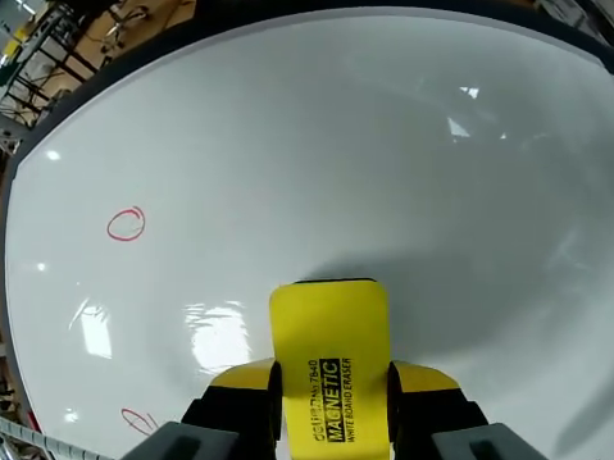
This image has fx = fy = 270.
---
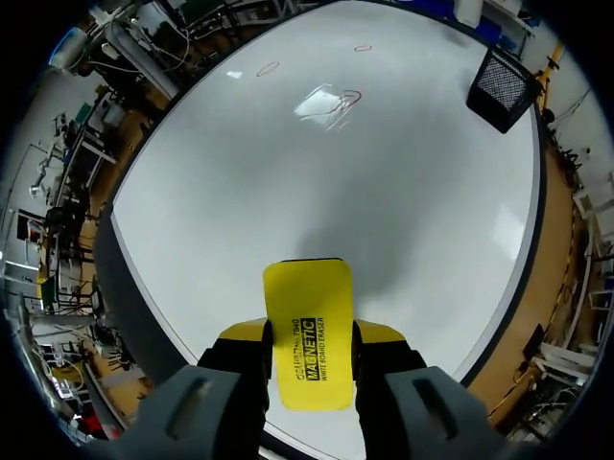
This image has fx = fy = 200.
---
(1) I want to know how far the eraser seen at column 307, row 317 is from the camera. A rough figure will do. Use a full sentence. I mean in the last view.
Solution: The distance between the lens and the eraser seen at column 307, row 317 is 97 mm.
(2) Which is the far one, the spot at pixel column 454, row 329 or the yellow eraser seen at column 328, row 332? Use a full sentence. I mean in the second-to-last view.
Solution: Between the spot at pixel column 454, row 329 and the yellow eraser seen at column 328, row 332, the greater distance from the camera belongs to the spot at pixel column 454, row 329.
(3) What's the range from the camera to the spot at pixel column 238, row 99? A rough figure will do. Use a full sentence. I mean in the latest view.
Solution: In camera coordinates, the spot at pixel column 238, row 99 has a depth of 228 mm.
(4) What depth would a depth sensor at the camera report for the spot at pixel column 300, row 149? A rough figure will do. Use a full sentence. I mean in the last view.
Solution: The distance from the camera to the spot at pixel column 300, row 149 is 191 mm.
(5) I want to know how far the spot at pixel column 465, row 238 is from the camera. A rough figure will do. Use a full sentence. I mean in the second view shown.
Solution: The camera depth at the spot at pixel column 465, row 238 is 147 mm.
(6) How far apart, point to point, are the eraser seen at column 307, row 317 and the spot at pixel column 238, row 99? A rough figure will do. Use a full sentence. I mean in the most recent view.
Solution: The eraser seen at column 307, row 317 and the spot at pixel column 238, row 99 sit about 289 mm from each other.
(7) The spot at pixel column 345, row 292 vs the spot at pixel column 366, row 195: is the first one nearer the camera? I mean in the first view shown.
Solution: yes
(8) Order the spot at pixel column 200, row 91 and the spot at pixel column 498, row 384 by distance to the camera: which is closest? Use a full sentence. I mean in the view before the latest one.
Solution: Between the spot at pixel column 200, row 91 and the spot at pixel column 498, row 384, the one that comes first in depth is the spot at pixel column 498, row 384.
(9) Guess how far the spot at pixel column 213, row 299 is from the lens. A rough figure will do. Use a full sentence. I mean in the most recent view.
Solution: The estimated depth of the spot at pixel column 213, row 299 from the camera is 179 mm.
